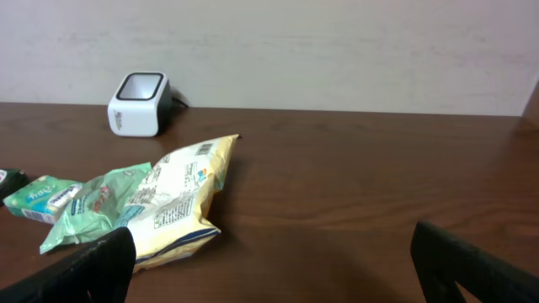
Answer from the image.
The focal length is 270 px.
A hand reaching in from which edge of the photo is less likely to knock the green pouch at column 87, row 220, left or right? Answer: right
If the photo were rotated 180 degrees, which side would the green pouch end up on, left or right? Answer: right
